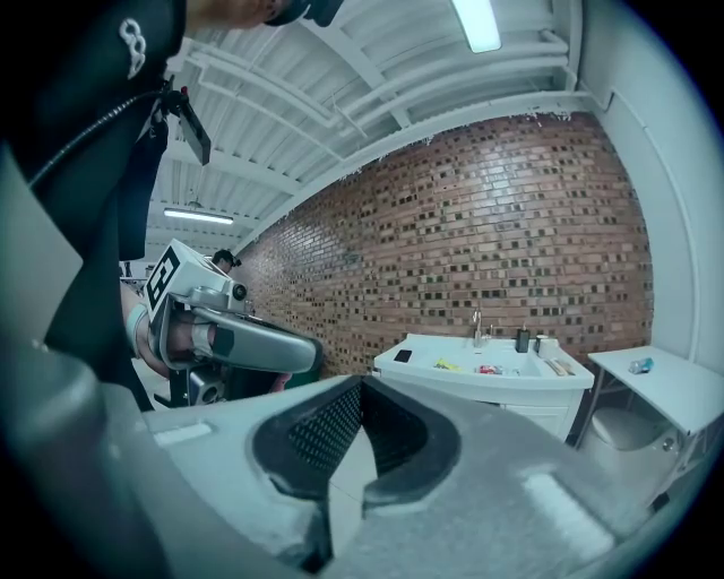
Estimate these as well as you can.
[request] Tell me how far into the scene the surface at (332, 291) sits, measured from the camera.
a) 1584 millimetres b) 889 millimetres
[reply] a
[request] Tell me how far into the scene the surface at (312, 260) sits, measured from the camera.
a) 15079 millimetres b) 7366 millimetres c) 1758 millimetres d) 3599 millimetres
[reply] c
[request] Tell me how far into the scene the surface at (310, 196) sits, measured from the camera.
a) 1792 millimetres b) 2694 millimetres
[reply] a
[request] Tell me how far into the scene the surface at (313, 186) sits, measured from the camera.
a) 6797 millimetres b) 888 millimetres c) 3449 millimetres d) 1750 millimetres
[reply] d
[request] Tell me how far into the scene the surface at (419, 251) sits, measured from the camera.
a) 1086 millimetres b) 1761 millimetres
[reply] a
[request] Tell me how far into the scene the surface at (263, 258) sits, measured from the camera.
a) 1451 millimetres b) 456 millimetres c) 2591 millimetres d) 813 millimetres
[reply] c
